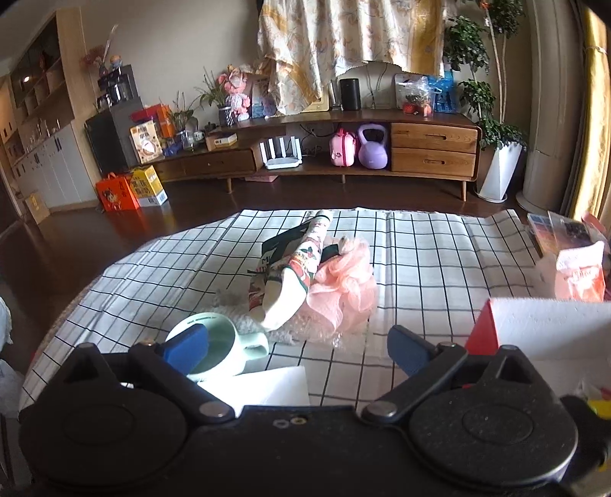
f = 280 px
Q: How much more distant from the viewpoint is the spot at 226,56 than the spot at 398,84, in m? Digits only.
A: 0.21
